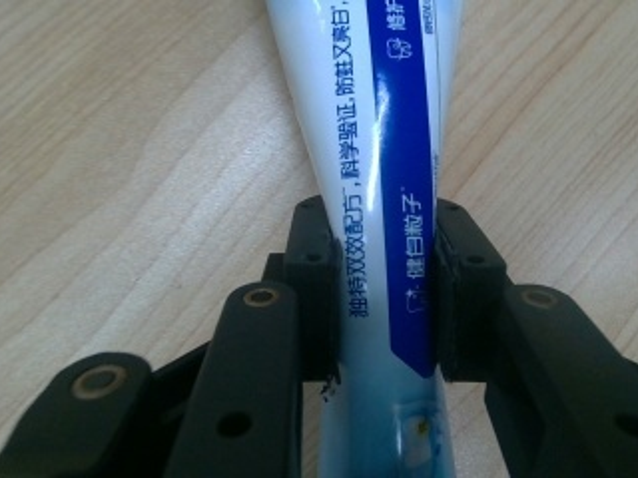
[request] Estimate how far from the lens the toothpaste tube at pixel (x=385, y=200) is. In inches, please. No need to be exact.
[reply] Roughly 3 in
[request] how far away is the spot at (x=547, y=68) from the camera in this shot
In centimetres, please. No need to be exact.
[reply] Roughly 13 cm
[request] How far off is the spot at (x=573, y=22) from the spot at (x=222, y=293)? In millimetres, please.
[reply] Roughly 134 mm
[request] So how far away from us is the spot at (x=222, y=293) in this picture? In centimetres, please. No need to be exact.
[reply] Roughly 12 cm
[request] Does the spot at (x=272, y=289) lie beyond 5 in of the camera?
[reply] No
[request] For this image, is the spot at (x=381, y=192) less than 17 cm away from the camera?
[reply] Yes
